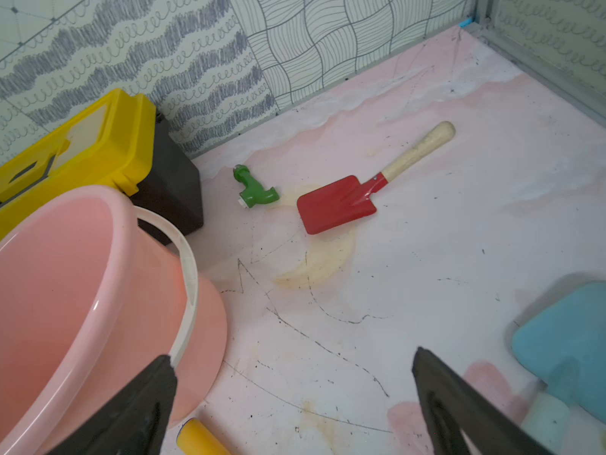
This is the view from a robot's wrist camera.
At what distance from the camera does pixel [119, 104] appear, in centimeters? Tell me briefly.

Seen from the camera, pixel [119, 104] lies at a depth of 32.5 cm.

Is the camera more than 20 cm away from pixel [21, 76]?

Yes.

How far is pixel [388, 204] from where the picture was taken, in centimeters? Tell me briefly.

Pixel [388, 204] sits 32.8 cm from the camera.

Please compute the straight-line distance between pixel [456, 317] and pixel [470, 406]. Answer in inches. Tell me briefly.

The Euclidean distance from pixel [456, 317] to pixel [470, 406] measures 8.1 in.

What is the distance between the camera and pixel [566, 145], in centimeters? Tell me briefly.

From where the picture was taken, pixel [566, 145] is about 29.0 cm away.

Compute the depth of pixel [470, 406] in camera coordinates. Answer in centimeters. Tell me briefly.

The depth of pixel [470, 406] is 7.1 cm.

